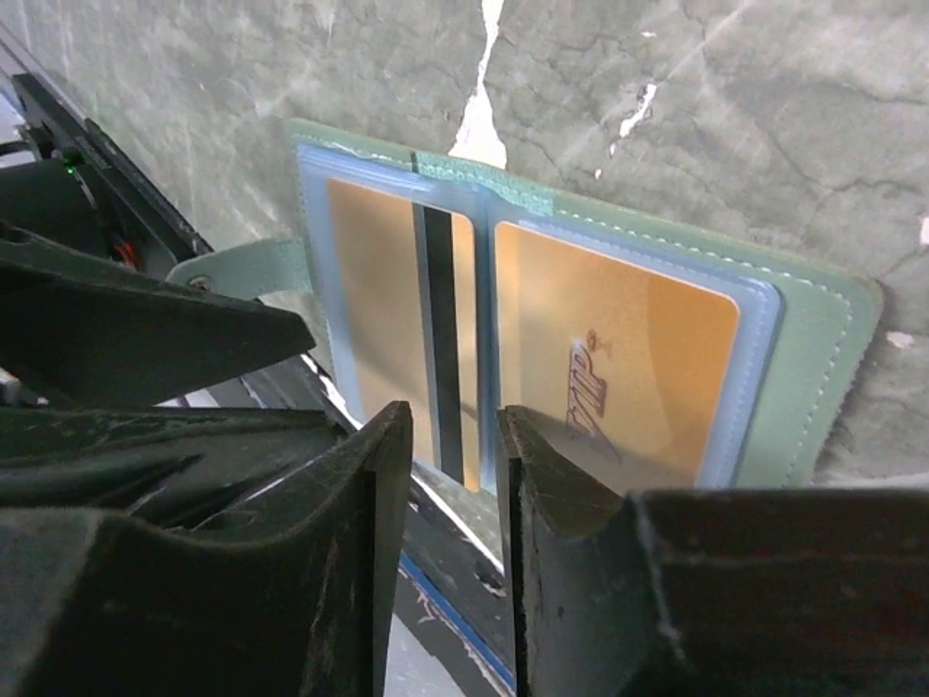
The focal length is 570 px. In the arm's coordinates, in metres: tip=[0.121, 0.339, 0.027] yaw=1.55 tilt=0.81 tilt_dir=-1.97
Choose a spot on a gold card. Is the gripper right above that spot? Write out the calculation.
Gold card: at (617, 347)
Where the gripper would land: (489, 392)
Error right in the picture ≈ 0.033 m
Error up in the picture ≈ 0.030 m
Picture right, in the arm's axes = (cos(yaw), sin(yaw)) = (cos(1.55), sin(1.55)) = (0.021, 1.000)
Picture up, in the arm's axes = (-sin(yaw), cos(yaw)) = (-1.000, 0.021)
Move = error right × picture right + error up × picture up = 0.033 × (0.021, 1.000) + 0.030 × (-1.000, 0.021) = (-0.029, 0.034) m
Target = tip + move = (0.121, 0.339) + (-0.029, 0.034) = (0.092, 0.373) m
Distance to move = √((-0.029)² + 0.034²) = 0.045 m
Lined up (within 0.02 m)? 0.045 ≥ 0.02, so no
